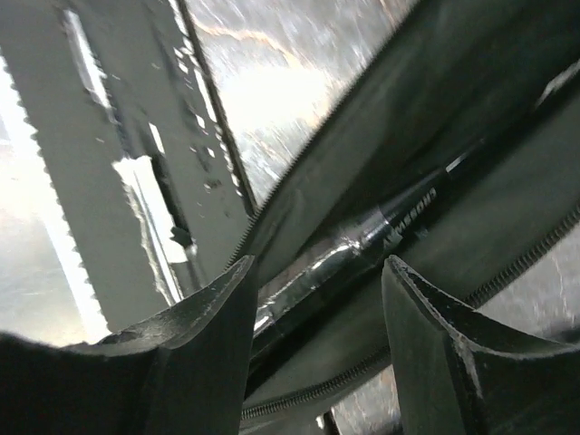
How far back from the lens is the dark racket shaft at 396,222? Measure in millimetres. 222
Judge whether the point at 440,378 lies more than 200 millimetres away from the camera. no
Would the point at 357,275 be more than 470 millimetres from the camera in this shot? no
